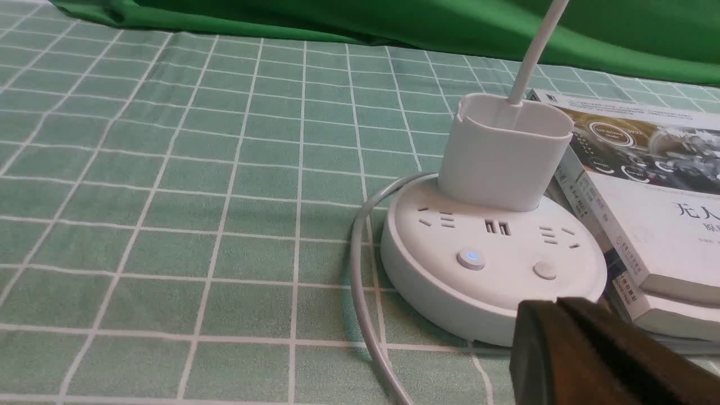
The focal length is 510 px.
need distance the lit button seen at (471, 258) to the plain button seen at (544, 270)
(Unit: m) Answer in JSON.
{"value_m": 0.042}

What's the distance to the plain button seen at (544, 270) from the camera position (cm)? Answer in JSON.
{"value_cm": 28.9}

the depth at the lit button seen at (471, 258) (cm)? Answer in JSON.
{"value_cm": 28.8}

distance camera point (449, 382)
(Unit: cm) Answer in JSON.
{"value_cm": 26.7}

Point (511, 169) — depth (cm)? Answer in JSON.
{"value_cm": 31.4}

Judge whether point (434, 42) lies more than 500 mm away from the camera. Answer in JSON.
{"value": true}

